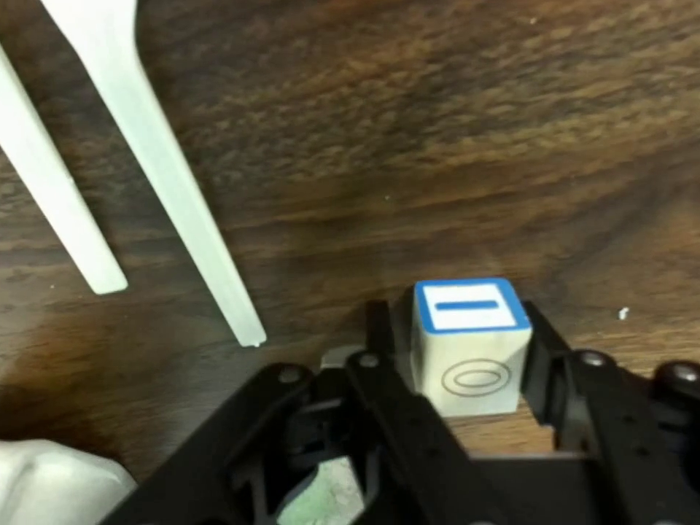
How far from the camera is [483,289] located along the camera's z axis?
0.517 feet

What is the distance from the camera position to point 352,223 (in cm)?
15.6

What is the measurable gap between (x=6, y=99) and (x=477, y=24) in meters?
0.115

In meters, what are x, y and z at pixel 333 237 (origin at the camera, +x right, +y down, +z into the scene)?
(-0.005, -0.007, 0.158)

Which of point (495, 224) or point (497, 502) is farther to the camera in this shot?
point (495, 224)

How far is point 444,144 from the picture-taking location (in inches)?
5.72

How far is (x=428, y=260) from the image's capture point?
0.163 metres

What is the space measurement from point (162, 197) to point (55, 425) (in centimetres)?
10.4

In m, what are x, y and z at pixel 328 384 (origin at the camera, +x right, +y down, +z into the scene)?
(-0.005, 0.029, 0.127)

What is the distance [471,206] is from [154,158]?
0.286 ft

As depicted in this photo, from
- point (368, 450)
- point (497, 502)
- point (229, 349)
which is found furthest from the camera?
point (229, 349)

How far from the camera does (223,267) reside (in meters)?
0.157

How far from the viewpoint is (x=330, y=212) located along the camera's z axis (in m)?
0.154

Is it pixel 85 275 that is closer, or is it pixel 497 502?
pixel 497 502

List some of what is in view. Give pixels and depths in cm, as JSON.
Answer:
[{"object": "white dice", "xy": [472, 372], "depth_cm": 14.9}, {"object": "wooden table", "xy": [674, 181], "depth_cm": 15.4}, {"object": "pale utensils", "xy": [165, 167], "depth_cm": 13.8}]

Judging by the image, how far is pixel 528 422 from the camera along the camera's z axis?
0.657 feet

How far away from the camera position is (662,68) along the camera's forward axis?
0.452 ft

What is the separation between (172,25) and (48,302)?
93mm
